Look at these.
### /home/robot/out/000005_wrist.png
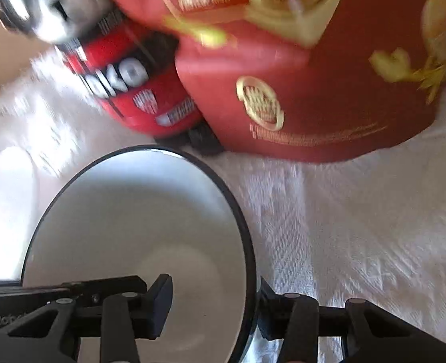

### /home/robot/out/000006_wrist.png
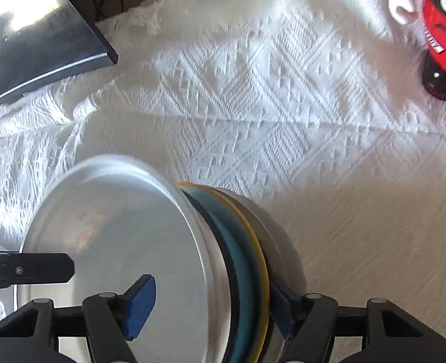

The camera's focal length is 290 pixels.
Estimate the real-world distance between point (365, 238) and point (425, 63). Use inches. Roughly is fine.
Roughly 7 in.

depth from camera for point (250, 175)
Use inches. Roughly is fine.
Roughly 11 in.

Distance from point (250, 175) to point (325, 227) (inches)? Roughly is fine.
Roughly 3 in.

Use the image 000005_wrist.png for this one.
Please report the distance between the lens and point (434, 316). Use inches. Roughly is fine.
Roughly 6 in.

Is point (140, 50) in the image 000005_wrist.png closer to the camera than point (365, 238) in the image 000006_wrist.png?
Yes.

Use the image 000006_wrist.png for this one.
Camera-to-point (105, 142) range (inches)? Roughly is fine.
Roughly 12 in.

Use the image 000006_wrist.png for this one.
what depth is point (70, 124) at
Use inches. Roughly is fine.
Roughly 13 in.

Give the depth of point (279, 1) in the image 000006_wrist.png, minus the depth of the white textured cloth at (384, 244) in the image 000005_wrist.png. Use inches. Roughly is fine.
3 in.

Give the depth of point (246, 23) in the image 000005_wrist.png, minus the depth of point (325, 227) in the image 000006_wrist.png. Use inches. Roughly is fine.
-4 in.

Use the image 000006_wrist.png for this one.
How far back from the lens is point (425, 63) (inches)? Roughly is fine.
Roughly 9 in.

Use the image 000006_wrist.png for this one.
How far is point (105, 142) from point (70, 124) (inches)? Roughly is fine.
Roughly 3 in.

